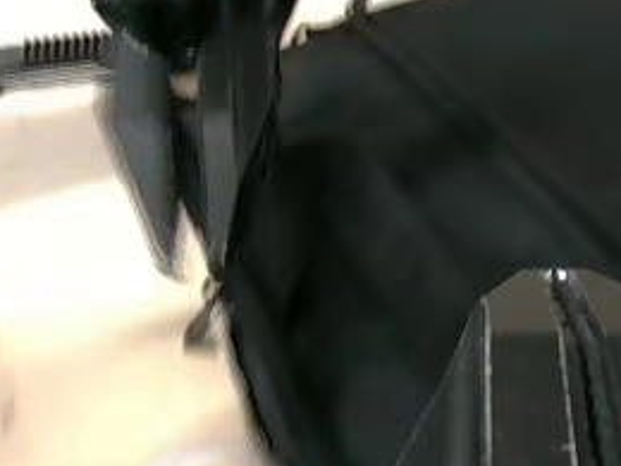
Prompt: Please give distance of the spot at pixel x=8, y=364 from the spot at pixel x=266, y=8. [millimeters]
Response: 147 mm

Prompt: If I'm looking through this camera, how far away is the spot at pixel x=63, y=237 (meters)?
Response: 0.346 m

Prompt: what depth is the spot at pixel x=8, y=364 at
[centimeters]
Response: 31.0 cm

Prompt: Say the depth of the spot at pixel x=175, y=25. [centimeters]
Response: 23.4 cm

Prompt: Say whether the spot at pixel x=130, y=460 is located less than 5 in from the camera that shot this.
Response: No

